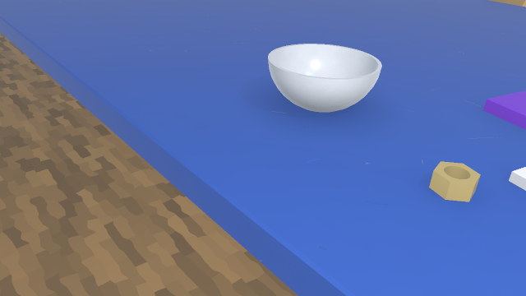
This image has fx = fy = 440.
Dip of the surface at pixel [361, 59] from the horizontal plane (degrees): 80
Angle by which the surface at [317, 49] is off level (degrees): 82
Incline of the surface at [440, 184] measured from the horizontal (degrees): 90
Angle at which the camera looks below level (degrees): 29
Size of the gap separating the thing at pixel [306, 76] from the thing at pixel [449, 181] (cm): 9.5
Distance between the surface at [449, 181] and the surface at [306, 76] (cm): 13.7
